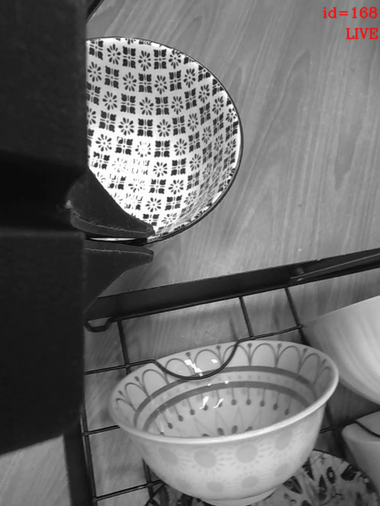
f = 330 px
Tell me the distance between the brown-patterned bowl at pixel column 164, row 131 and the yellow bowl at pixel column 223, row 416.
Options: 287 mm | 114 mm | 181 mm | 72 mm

181 mm

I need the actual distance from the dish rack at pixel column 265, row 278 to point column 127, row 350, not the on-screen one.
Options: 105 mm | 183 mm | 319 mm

105 mm

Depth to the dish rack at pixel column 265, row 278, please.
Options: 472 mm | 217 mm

217 mm

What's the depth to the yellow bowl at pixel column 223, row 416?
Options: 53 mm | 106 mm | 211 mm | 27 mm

211 mm

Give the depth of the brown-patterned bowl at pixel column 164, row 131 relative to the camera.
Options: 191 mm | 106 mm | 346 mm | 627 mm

191 mm

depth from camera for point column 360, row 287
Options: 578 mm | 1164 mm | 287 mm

287 mm

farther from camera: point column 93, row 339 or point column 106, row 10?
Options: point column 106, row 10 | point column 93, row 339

point column 106, row 10

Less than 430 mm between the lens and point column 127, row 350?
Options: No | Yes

Yes

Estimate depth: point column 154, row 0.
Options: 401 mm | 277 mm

401 mm

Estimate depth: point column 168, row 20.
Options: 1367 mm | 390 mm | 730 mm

390 mm

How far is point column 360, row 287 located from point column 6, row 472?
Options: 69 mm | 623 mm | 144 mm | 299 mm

299 mm

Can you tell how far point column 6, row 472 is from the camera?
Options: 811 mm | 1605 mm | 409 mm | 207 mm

207 mm

